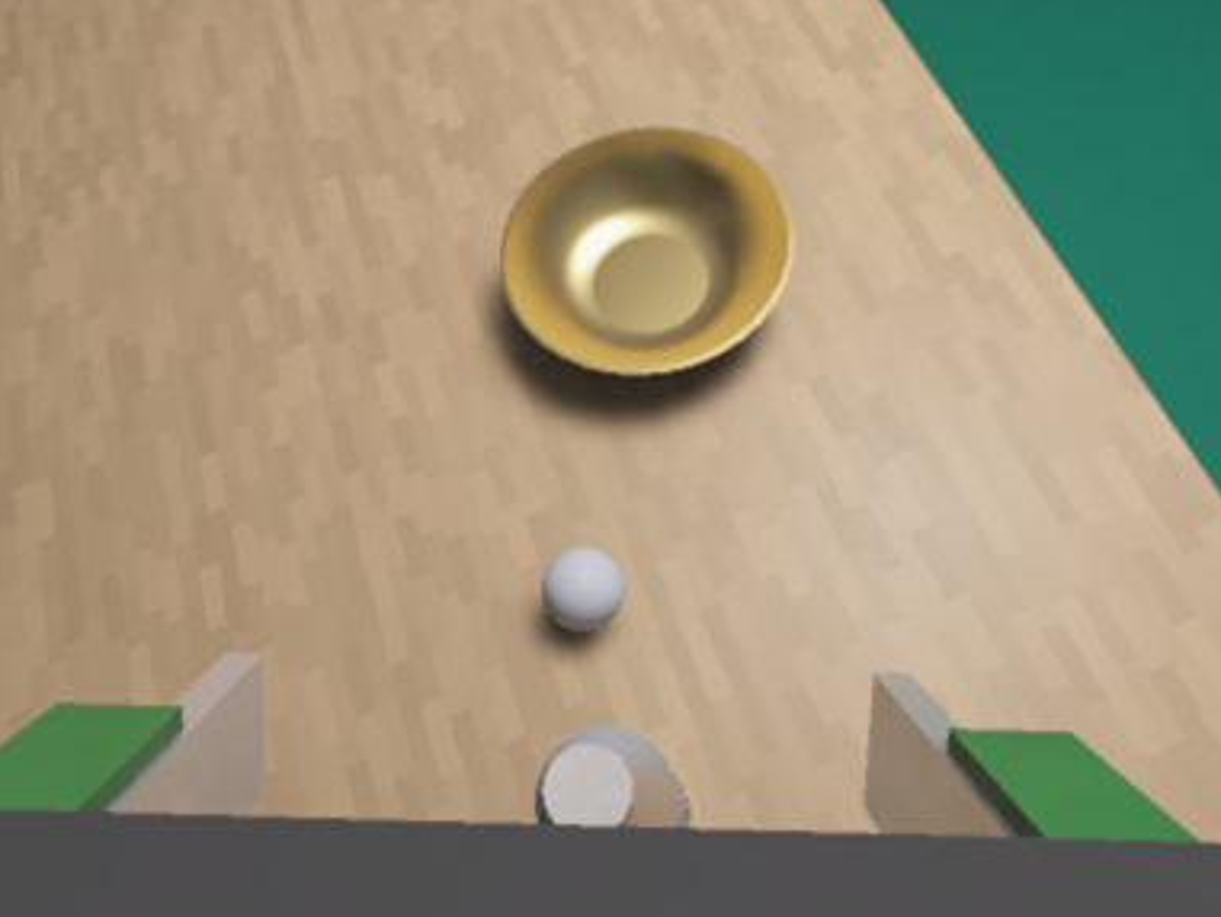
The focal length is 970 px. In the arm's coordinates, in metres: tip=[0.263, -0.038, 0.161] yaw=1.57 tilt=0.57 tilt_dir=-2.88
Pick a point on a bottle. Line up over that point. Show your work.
Bottle: at (607, 783)
Where the gripper would land: (666, 813)
Offset right in the image ~ -0.017 m
Offset up in the image ~ 0.007 m
Image right, in the arm's axes = (cos(yaw), sin(yaw)) = (cos(1.57), sin(1.57)) = (0.001, 1.000)
Image up, in the arm's axes = (-sin(yaw), cos(yaw)) = (-1.000, 0.001)
Move = offset right * image right + offset up * image up = -0.017 * (0.001, 1.000) + 0.007 * (-1.000, 0.001) = (-0.007, -0.017) m
Goal = tip + move = (0.263, -0.038) + (-0.007, -0.017) = (0.256, -0.055) m
Length of the move = sqrt((-0.007)**2 + (-0.017)**2) = 0.018 m
Lined up to begin with (within 0.02 m)? 0.018 < 0.02, so yes
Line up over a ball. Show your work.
Ball: at (581, 588)
Where the gripper would land: (666, 813)
Offset right in the image ~ -0.046 m
Offset up in the image ~ 0.108 m
Image right, in the arm's axes = (cos(yaw), sin(yaw)) = (cos(1.57), sin(1.57)) = (0.001, 1.000)
Image up, in the arm's axes = (-sin(yaw), cos(yaw)) = (-1.000, 0.001)
Move = offset right * image right + offset up * image up = -0.046 * (0.001, 1.000) + 0.108 * (-1.000, 0.001) = (-0.108, -0.046) m
Goal = tip + move = (0.263, -0.038) + (-0.108, -0.046) = (0.155, -0.084) m
Length of the move = sqrt((-0.108)**2 + (-0.046)**2) = 0.117 m
Lined up to begin with (within 0.02 m)? 0.117 >= 0.02, so no
